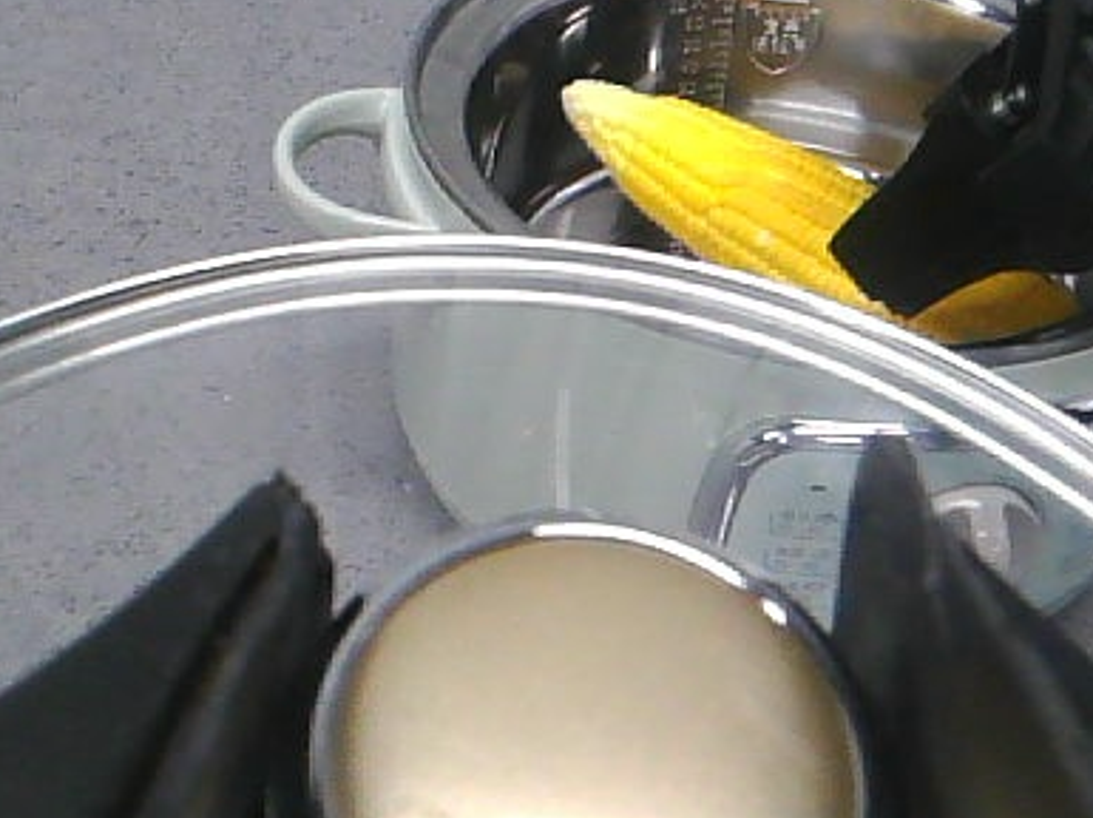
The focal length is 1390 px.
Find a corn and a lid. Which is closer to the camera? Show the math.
Corn: at (753, 200), depth ≈ 42.4 cm
Lid: at (589, 756), depth ≈ 9.4 cm
Depths: 9.4 < 42.4
Closer to the camera: lid
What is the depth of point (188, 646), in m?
0.088
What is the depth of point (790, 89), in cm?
50.4
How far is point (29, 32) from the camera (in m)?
0.650
